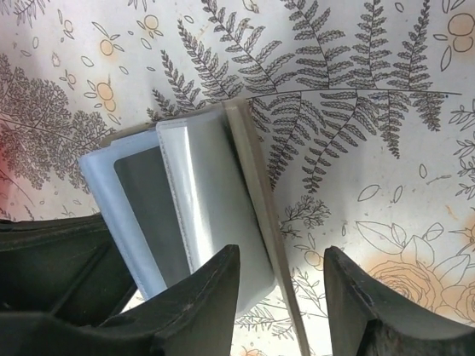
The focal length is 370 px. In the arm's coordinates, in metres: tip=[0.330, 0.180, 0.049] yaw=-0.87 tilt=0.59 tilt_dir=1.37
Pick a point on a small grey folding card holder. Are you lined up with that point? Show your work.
Small grey folding card holder: pixel (177, 180)
Going straight down, the gripper lands at: (316, 210)
Error right in the picture ≈ -0.045 m
Error up in the picture ≈ 0.026 m
Picture right, in the arm's axes = (cos(yaw), sin(yaw)) = (cos(-0.87), sin(-0.87)) = (0.645, -0.764)
Picture up, in the arm's axes = (-sin(yaw), cos(yaw)) = (0.764, 0.645)
Move = error right · picture right + error up · picture up = -0.045 · (0.645, -0.764) + 0.026 · (0.764, 0.645) = (-0.009, 0.051) m
Target = tip + move = (0.330, 0.180) + (-0.009, 0.051) = (0.321, 0.231) m
Length of the move = √((-0.009)² + 0.051²) = 0.052 m
Lined up (within 0.02 m)? 0.052 ≥ 0.02, so no
